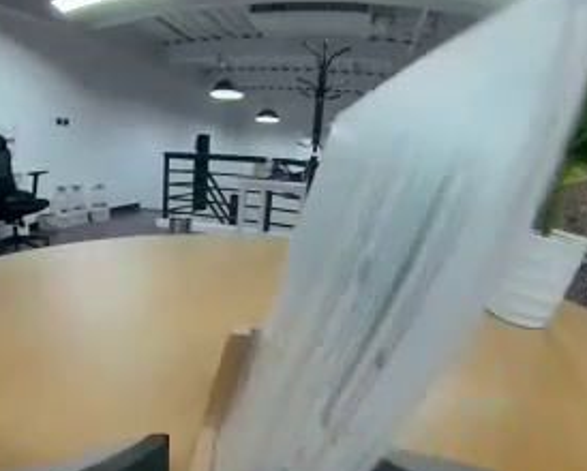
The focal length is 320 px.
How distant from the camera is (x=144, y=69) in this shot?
4854mm

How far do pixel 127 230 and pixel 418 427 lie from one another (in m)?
4.290

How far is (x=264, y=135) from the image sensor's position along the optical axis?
537.1 cm

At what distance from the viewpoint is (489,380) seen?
0.687 feet

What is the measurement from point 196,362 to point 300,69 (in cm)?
574.0

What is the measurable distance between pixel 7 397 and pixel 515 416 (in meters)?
0.304

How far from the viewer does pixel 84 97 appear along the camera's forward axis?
3862mm

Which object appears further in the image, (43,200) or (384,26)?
(384,26)

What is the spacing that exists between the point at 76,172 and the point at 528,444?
16.533 feet

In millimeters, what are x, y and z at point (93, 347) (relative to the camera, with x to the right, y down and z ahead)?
(-135, 74, 183)

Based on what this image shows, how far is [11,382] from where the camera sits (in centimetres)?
13.1

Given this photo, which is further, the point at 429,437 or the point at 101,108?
the point at 101,108

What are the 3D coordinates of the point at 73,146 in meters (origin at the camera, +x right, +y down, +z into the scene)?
(-2.977, -1.318, 3.837)

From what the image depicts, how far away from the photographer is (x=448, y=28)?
3.614 m

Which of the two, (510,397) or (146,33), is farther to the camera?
(146,33)

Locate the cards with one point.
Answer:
(410,272)

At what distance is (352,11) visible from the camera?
11.149 feet

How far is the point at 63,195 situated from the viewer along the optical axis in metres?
3.714
